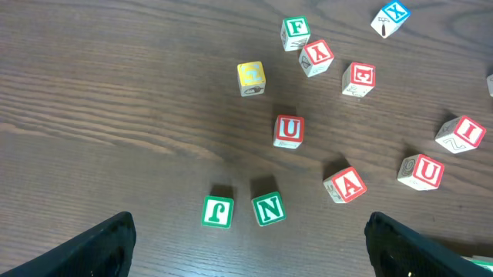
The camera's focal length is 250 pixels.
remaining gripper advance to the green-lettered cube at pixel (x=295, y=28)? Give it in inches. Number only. 11.1
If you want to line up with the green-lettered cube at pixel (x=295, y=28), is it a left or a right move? right
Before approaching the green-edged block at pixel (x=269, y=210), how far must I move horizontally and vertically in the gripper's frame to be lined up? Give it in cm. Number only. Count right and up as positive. [+2.3, -10.8]
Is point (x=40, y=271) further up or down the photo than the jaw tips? down
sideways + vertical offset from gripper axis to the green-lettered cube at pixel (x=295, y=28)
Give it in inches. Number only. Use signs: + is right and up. [+2.4, +2.3]
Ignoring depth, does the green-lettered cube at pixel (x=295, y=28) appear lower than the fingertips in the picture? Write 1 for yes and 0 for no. 0
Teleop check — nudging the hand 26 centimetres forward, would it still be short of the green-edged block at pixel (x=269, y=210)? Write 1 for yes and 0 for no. 0
